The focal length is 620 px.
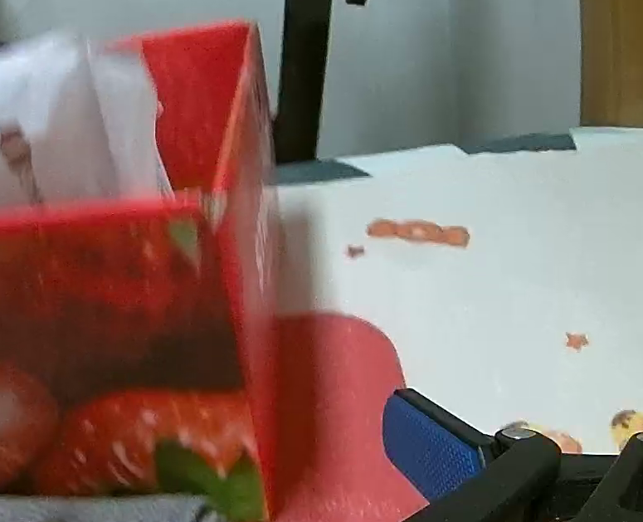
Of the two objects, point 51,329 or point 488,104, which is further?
point 488,104

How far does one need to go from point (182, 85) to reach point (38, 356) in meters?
0.224

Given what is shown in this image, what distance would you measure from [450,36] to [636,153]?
70.2cm

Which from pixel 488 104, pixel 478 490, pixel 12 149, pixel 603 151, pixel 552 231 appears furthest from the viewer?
pixel 488 104

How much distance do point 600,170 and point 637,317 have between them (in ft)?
0.559

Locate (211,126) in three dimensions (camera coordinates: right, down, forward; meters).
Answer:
(-0.064, -0.079, 0.356)

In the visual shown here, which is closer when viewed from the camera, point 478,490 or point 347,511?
point 478,490

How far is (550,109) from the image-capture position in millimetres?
668

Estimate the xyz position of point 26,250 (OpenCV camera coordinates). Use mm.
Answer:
(-73, -3, 141)

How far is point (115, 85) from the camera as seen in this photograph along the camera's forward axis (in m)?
0.134

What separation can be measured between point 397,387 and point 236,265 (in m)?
0.132

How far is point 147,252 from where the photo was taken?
0.143 m

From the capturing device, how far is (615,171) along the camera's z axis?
41.4cm

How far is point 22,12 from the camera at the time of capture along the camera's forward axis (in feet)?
3.201

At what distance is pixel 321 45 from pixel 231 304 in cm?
69.0

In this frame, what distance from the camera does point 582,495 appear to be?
8.4 cm

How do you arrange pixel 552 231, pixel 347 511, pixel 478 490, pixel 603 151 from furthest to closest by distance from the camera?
pixel 603 151
pixel 552 231
pixel 347 511
pixel 478 490

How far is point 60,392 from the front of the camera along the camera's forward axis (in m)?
0.168

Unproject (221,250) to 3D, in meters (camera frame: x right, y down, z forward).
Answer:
(-0.024, -0.003, 0.146)

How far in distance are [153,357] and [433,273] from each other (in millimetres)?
201

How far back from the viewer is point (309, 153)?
33.79 inches

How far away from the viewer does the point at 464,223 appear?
373mm

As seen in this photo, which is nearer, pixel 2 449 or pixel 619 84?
pixel 2 449
